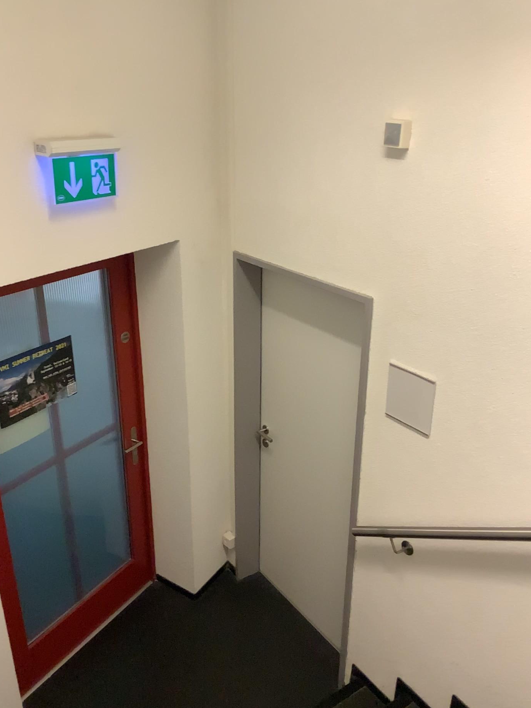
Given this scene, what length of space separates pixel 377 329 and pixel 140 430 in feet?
5.18

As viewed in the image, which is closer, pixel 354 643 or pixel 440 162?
pixel 440 162

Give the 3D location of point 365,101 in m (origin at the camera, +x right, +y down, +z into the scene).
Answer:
(0.35, -0.87, 2.11)

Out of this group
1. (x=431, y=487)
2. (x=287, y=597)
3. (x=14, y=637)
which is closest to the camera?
(x=431, y=487)

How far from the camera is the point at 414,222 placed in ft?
6.75

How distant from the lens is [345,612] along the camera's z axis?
2.83 m

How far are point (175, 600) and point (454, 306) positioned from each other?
2.52 m

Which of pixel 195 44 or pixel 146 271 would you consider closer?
pixel 195 44

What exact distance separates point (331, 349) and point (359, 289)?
49 cm

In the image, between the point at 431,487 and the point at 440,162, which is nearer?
the point at 440,162

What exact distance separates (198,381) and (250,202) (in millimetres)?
954

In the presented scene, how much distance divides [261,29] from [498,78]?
1.16m

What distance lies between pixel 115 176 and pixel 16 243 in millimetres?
507

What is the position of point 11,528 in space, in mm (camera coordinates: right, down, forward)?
(-1185, 812, 2852)

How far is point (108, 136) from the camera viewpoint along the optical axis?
90.5 inches

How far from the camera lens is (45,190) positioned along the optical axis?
2.10 m

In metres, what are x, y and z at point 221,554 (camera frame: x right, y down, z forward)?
(-0.27, 1.23, 3.78)

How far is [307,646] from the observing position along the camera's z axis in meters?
3.24

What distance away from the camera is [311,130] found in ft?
7.79

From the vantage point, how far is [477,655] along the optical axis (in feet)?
7.33

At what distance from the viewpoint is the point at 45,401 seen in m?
2.72

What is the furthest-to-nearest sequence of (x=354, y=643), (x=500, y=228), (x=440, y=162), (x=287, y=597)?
(x=287, y=597)
(x=354, y=643)
(x=440, y=162)
(x=500, y=228)

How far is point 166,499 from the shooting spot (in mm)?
3411
